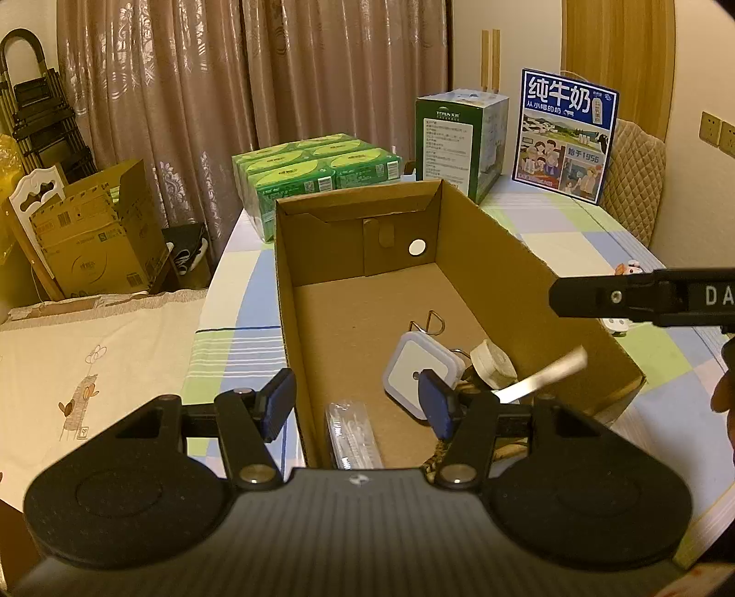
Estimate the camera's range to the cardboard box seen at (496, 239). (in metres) 0.318 m
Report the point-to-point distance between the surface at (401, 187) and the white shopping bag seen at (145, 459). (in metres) White shopping bag not found
